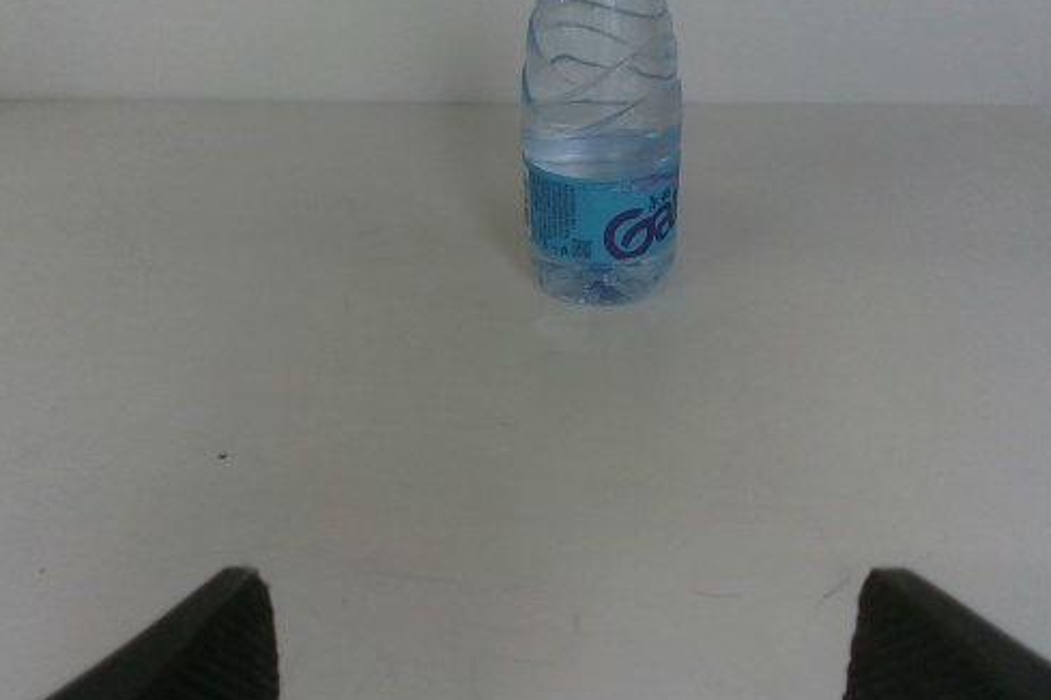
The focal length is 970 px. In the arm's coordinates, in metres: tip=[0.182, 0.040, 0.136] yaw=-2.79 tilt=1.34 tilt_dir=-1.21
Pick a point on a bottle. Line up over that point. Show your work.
Bottle: pixel (602, 84)
Going straight down, the gripper lands: below the image
Offset right in the image ~ 0.025 m
Offset up in the image ~ 0.294 m
Image right, in the arm's axes = (cos(yaw), sin(yaw)) = (cos(-2.79), sin(-2.79)) = (-0.939, -0.344)
Image up, in the arm's axes = (-sin(yaw), cos(yaw)) = (0.344, -0.939)
Move = offset right * image right + offset up * image up = 0.025 * (-0.939, -0.344) + 0.294 * (0.344, -0.939) = (0.078, -0.285) m
Target = tip + move = (0.182, 0.040) + (0.078, -0.285) = (0.260, -0.245) m
Distance to move = sqrt(0.078**2 + (-0.285)**2) = 0.295 m
Lined up before moving (within 0.02 m)? 0.295 >= 0.02, so no
